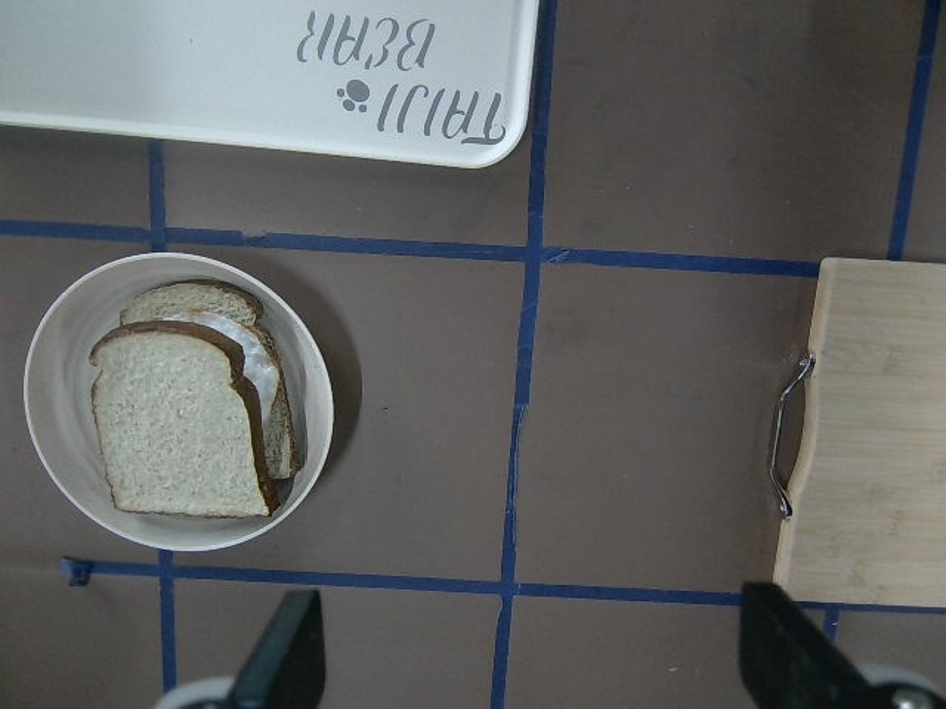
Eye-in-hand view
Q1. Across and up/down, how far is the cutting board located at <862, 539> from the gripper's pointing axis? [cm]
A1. Aligning the claw with the cutting board located at <862, 539> in the tool frame takes 25.2 cm right and 10.3 cm down.

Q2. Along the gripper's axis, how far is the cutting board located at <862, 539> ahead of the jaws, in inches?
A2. Close to 11.8 in.

